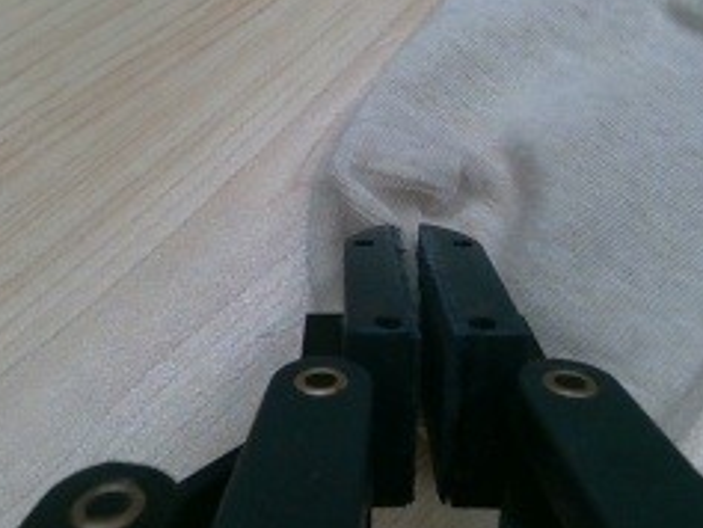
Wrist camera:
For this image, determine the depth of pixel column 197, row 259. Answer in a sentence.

Measured from the camera, pixel column 197, row 259 is 0.128 m away.

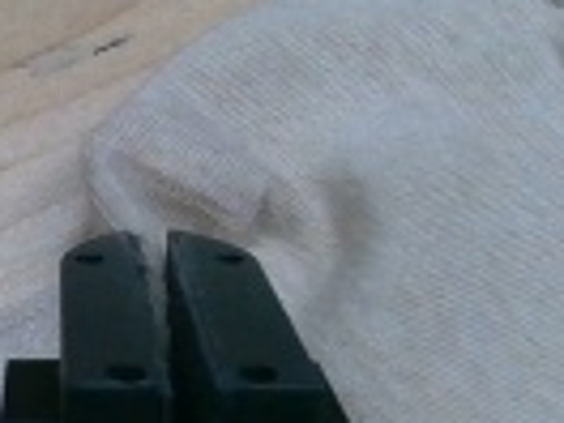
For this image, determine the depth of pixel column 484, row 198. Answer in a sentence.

Measured from the camera, pixel column 484, row 198 is 0.120 m away.

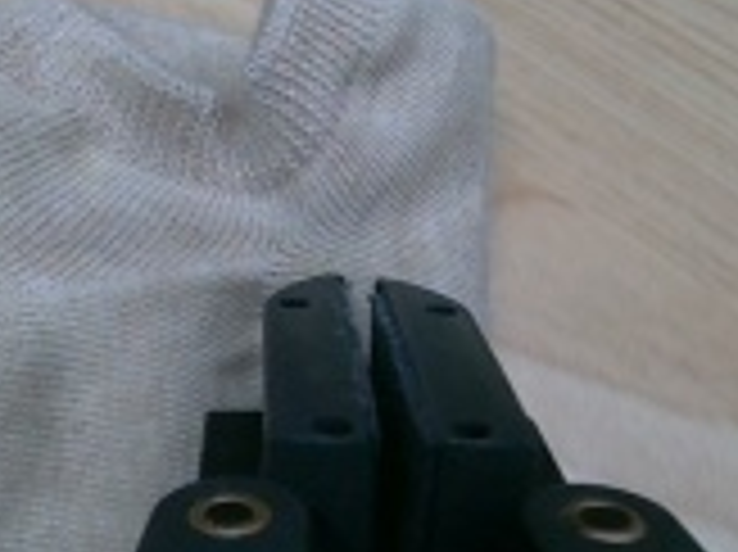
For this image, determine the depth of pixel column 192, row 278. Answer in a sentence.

Measured from the camera, pixel column 192, row 278 is 0.100 m away.

